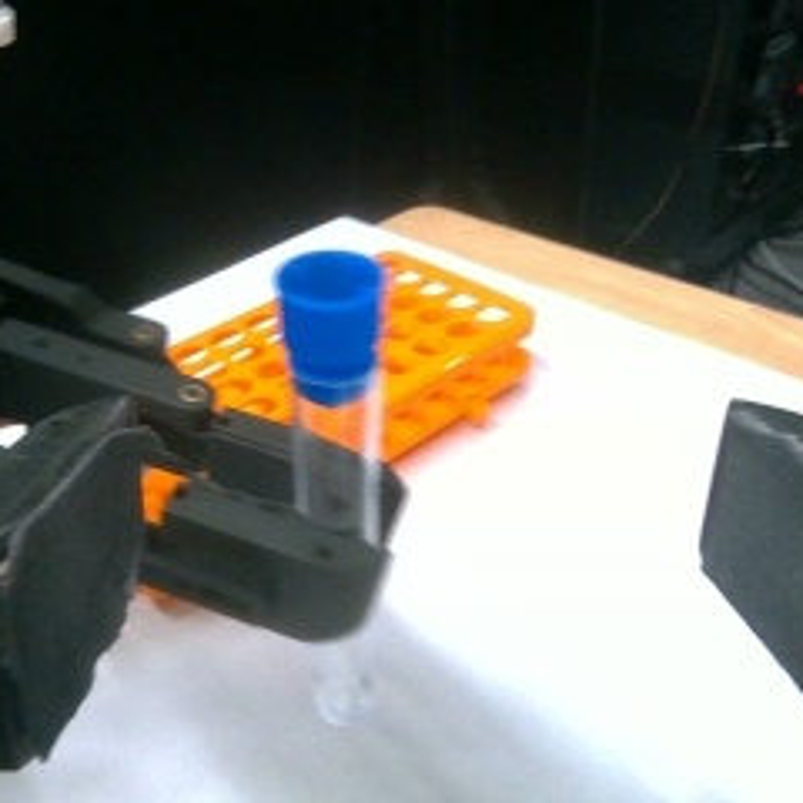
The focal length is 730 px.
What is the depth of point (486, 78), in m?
1.484
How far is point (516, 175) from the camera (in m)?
1.572
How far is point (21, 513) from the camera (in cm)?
6.6
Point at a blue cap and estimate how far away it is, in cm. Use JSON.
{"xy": [329, 279], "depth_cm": 10.7}
